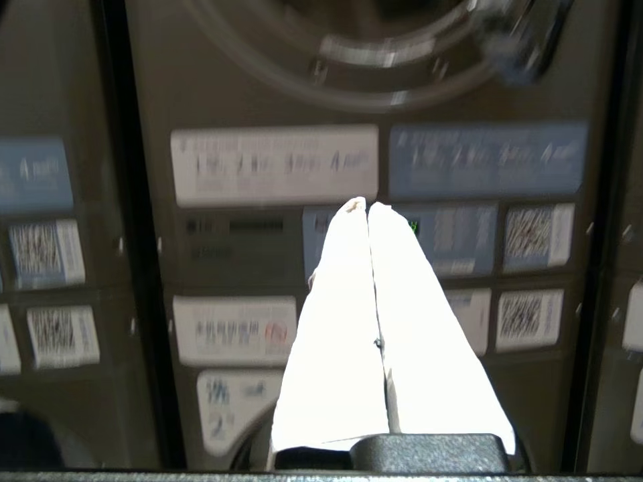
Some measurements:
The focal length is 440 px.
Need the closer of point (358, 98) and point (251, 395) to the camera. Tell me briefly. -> Point (358, 98).
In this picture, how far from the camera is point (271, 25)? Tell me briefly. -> About 59.3 centimeters.
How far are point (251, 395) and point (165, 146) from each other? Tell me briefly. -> Roughly 40.4 centimeters in a straight line.
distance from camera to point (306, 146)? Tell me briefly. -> Roughly 60.9 centimeters.
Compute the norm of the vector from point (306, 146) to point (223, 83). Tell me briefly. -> Close to 13.7 centimeters.
